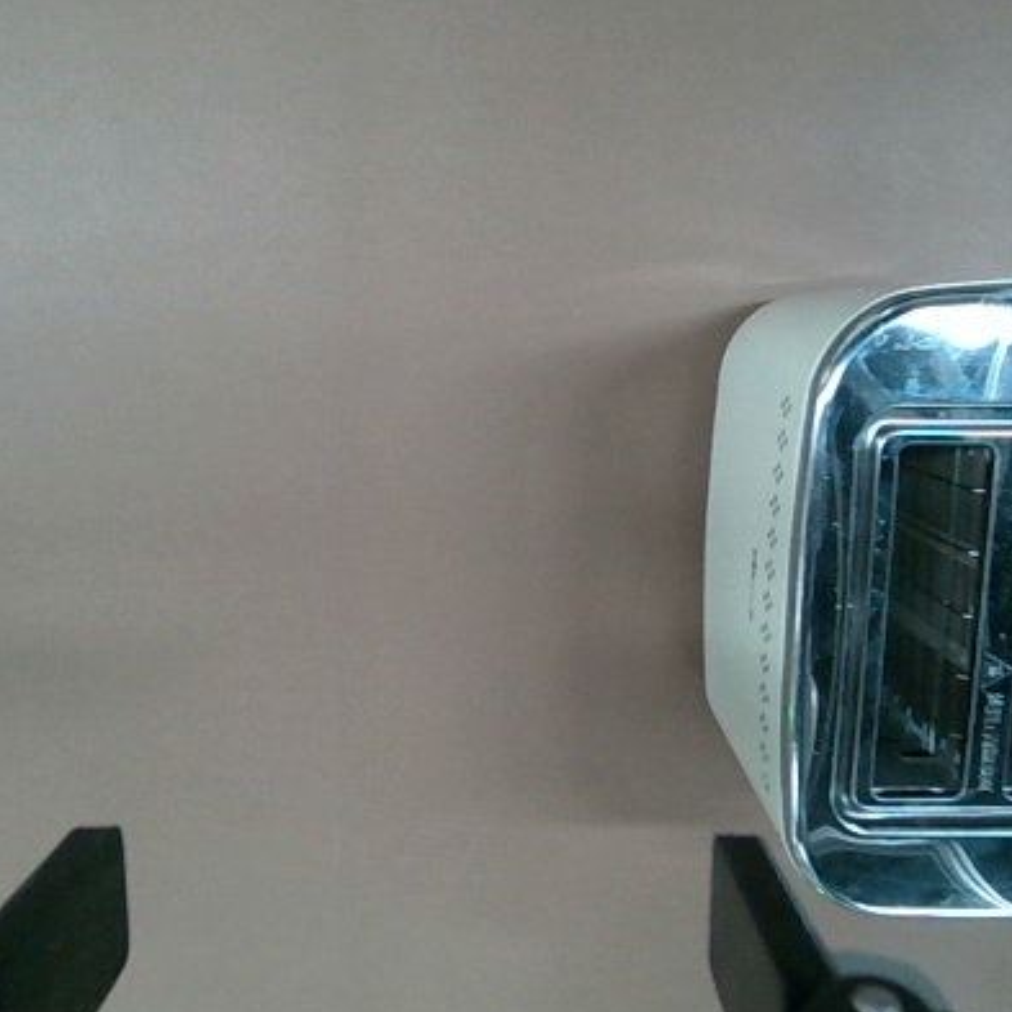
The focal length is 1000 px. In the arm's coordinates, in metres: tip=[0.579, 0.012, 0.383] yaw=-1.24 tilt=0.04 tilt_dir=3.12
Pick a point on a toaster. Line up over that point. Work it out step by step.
Toaster: pixel (964, 469)
Where the gripper would land: (476, 494)
Error right in the picture ≈ 0.186 m
Error up in the picture ≈ 0.033 m
Picture right, in the arm's axes = (cos(yaw), sin(yaw)) = (cos(-1.24), sin(-1.24)) = (0.325, -0.946)
Picture up, in the arm's axes = (-sin(yaw), cos(yaw)) = (0.946, 0.325)
Move = error right * picture right + error up * picture up = 0.186 * (0.325, -0.946) + 0.033 * (0.946, 0.325) = (0.092, -0.165) m
New position = tip + move = (0.579, 0.012) + (0.092, -0.165) = (0.671, -0.153) m
Length of the move = sqrt(0.092^2 + (-0.165)^2) = 0.189 m
Lined up before moving (within 0.02 m)? 0.189 >= 0.02, so no
